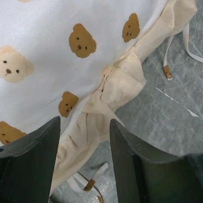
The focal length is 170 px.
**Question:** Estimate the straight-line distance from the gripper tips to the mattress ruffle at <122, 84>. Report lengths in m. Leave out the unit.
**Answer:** 0.112

